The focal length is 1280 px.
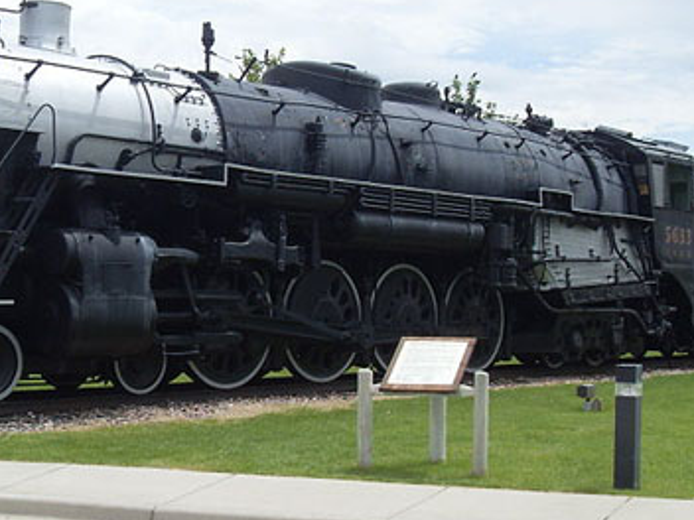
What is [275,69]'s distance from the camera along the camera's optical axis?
716 inches

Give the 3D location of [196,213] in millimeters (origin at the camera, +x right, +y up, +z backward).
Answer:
(-1866, 573, -15761)

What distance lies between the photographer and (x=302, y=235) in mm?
17028

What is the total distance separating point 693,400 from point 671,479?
6.64 meters

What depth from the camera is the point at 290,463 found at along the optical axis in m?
10.00

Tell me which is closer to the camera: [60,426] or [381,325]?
[60,426]

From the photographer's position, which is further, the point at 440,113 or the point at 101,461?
the point at 440,113

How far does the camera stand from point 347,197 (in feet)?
55.6

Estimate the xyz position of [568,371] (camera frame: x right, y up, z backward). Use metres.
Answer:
(3.78, -1.90, -21.80)

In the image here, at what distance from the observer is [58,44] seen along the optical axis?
15033 mm

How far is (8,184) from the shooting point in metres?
13.7

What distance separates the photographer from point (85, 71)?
569 inches

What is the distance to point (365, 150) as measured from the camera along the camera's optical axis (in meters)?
17.4

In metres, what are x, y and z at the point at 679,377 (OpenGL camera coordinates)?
(5.27, -1.86, -20.33)

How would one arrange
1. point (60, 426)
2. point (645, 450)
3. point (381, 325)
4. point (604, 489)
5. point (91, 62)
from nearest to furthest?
point (604, 489) → point (645, 450) → point (60, 426) → point (91, 62) → point (381, 325)

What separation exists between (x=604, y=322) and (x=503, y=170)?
4142 mm

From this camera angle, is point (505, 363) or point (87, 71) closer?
point (87, 71)

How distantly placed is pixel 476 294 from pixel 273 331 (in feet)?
15.9

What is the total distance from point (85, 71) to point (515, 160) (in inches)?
315

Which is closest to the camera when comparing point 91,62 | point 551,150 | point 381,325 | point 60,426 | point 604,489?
point 604,489

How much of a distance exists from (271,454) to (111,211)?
491 cm

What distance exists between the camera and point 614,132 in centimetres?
2372

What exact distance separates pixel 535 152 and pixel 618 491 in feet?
41.4
